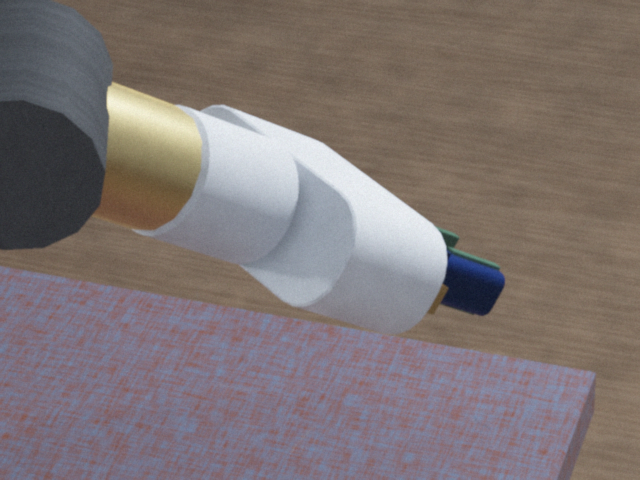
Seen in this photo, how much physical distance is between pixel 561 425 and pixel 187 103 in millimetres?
1408

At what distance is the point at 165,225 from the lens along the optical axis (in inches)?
36.91

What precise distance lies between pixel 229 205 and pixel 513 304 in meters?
1.32

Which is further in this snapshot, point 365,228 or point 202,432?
point 202,432

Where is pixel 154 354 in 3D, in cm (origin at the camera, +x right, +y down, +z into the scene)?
(-8.3, 5.7, 122.6)

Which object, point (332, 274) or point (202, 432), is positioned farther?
point (202, 432)

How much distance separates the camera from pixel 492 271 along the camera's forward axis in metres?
1.06

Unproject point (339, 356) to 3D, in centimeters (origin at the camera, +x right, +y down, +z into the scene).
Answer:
(1.0, 5.8, 122.0)

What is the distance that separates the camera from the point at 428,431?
1172mm

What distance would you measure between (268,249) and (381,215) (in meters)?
0.05

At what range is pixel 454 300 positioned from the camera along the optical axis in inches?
41.29

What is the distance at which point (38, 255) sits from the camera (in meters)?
2.33

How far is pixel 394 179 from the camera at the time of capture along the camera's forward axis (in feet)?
7.92

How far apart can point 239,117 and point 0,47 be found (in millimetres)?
152

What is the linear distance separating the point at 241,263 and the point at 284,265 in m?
0.02

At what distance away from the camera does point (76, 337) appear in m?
1.24

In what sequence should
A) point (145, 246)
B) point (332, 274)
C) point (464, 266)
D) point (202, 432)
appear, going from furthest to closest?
point (145, 246) > point (202, 432) > point (464, 266) > point (332, 274)

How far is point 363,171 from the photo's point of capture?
242.8 centimetres

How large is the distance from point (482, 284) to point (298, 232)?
0.394ft

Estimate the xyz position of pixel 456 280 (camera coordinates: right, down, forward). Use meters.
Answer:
(0.058, 0.017, 1.043)

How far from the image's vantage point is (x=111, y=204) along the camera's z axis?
0.91 m

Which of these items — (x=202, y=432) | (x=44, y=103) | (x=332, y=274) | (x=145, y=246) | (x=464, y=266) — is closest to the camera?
(x=44, y=103)
